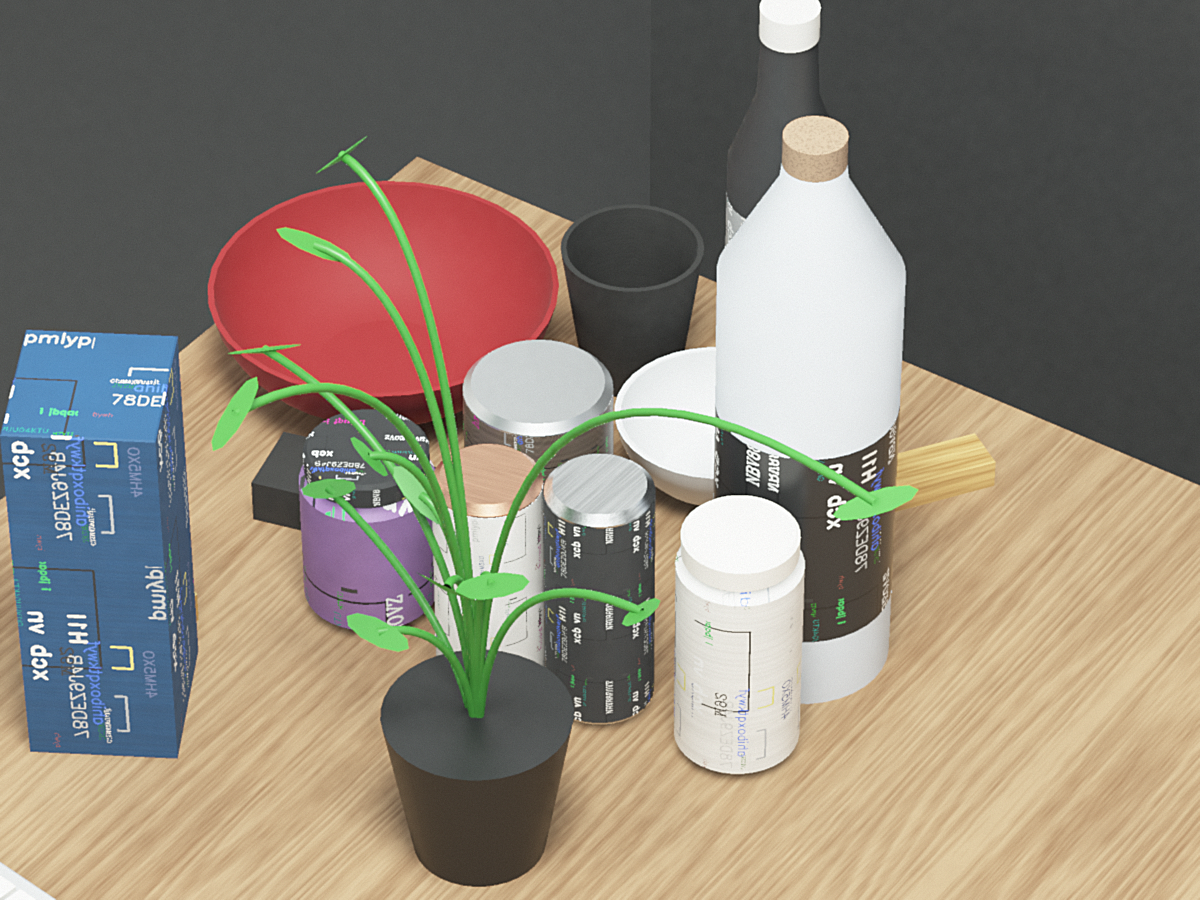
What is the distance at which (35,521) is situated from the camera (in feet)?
8.05

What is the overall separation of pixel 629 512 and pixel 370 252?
38.6 centimetres

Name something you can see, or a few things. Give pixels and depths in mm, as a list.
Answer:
- jar (342, 545): 2574 mm

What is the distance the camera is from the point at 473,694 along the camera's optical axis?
2437 millimetres

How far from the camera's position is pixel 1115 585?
2641 millimetres

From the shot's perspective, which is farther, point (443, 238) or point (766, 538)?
point (443, 238)

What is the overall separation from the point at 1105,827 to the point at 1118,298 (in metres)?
0.58

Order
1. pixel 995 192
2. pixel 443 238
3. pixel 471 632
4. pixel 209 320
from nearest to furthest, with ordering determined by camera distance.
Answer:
pixel 471 632 < pixel 443 238 < pixel 995 192 < pixel 209 320

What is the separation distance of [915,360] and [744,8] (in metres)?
0.24

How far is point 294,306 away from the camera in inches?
110.02

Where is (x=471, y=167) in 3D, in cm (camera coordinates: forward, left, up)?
(402.1, 9.8, 21.5)

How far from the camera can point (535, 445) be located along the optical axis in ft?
8.43

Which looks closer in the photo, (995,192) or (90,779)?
(90,779)

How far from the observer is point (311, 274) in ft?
9.20

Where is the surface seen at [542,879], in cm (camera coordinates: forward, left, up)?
(248.0, 2.7, -20.2)

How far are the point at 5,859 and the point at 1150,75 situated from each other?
2.698 feet

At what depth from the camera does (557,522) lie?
2.49 metres

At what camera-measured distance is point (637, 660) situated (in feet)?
8.33
